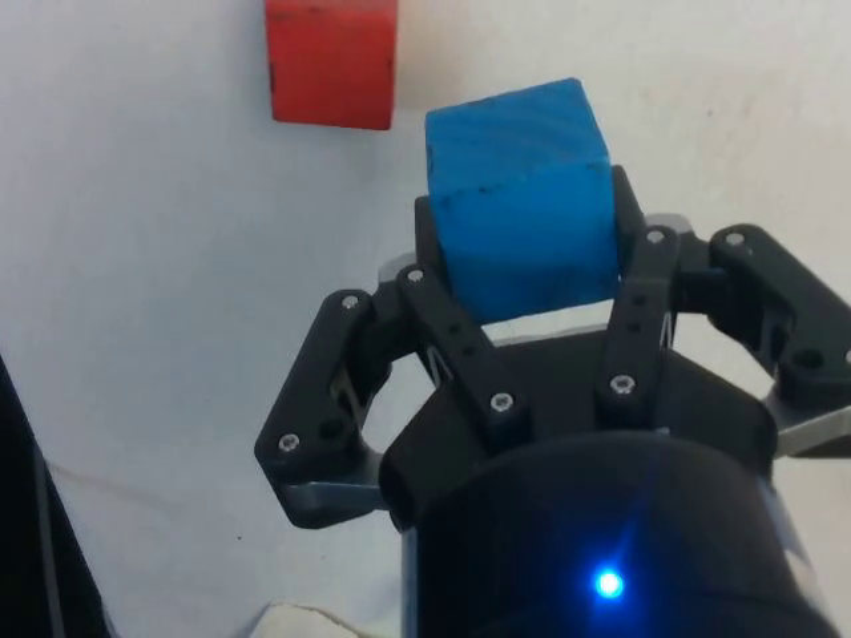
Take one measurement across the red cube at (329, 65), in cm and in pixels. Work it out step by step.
Real size ≈ 5.0 cm
Endpoints: (269, 65), (395, 65)
Apparent size = 395 − 269 = 126 px
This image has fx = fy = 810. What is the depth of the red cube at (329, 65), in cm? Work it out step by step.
Distance = focal length × real size / apparent size = 810 × 5.0 / 126 = 32.1 cm
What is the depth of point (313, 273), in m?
0.45
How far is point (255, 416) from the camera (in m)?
0.52
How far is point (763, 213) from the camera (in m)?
0.42
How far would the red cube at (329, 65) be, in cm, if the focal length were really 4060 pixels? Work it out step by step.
Distance = focal length × real size / apparent size = 4060 × 5.0 / 126 = 161.1 cm
